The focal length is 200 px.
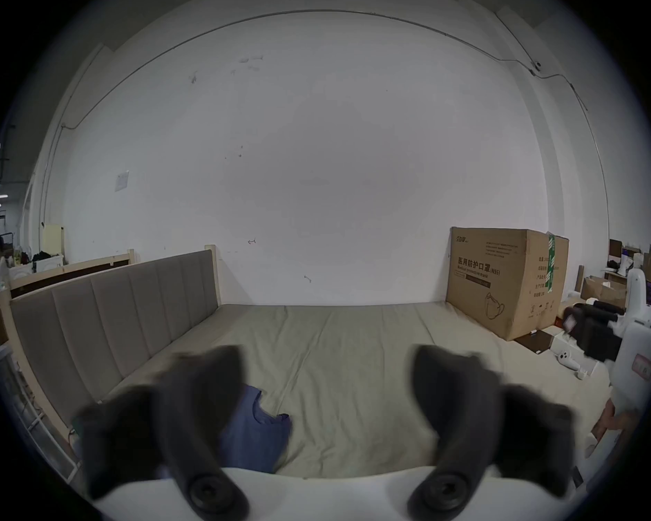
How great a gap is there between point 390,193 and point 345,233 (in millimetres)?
365

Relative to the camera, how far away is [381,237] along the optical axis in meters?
1.123

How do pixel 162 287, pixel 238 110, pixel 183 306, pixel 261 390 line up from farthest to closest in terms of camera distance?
1. pixel 238 110
2. pixel 183 306
3. pixel 162 287
4. pixel 261 390

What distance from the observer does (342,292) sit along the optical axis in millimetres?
1166

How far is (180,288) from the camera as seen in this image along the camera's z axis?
75.4cm

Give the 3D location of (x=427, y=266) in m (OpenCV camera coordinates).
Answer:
(0.651, 0.038, 1.149)

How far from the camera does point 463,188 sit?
1056 mm

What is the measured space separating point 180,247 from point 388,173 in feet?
4.727

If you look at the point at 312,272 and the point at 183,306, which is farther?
the point at 312,272

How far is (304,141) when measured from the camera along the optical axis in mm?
1037

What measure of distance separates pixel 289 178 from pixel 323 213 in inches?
11.52

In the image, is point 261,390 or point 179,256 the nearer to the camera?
point 261,390

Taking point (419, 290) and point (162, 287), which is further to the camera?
point (419, 290)

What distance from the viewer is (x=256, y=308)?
3.612 ft

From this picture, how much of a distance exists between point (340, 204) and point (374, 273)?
45.4 centimetres

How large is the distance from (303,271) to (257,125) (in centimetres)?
98.3

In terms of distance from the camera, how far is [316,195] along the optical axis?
42.81 inches

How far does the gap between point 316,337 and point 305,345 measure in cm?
7.5

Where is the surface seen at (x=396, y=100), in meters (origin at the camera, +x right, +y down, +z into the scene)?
(0.468, -1.067, 0.966)

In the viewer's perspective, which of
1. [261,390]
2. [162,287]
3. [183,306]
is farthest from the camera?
[183,306]

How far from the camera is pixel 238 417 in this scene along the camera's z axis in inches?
13.76

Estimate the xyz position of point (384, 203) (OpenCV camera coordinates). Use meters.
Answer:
(0.345, -0.335, 1.093)

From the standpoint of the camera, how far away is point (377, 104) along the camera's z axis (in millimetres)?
981
